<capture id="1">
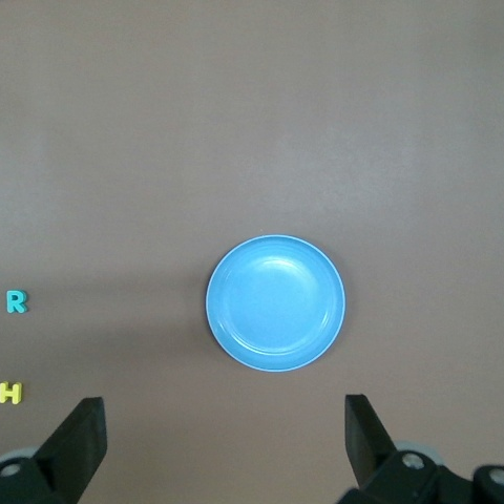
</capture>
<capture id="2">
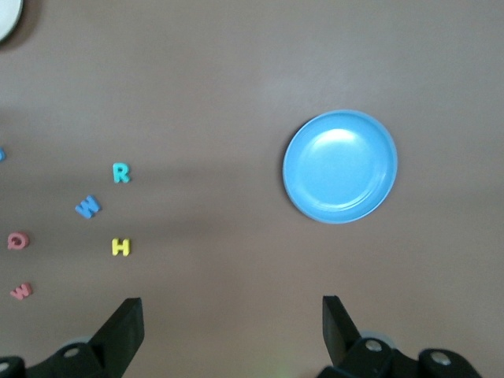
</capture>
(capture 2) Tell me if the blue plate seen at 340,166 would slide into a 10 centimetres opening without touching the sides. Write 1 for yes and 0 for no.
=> 0
